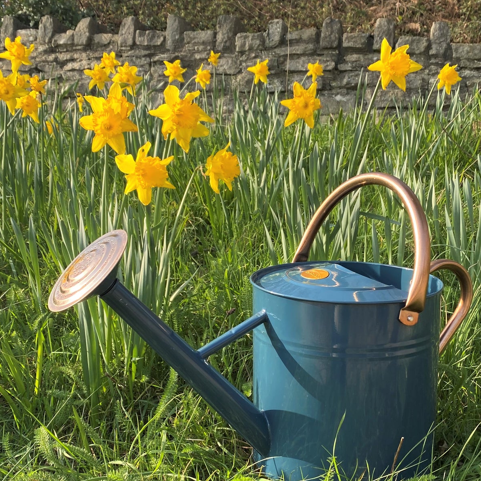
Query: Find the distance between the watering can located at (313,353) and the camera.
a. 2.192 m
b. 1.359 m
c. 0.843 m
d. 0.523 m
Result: c. 0.843 m
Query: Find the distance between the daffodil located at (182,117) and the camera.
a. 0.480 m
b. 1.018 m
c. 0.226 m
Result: b. 1.018 m
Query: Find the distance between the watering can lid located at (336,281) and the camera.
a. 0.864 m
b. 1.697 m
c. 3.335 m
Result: a. 0.864 m
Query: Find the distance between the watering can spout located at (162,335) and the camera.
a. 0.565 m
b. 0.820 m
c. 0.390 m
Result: b. 0.820 m
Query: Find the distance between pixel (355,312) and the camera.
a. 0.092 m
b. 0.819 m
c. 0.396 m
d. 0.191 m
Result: b. 0.819 m
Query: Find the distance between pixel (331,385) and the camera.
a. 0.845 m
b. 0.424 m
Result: a. 0.845 m
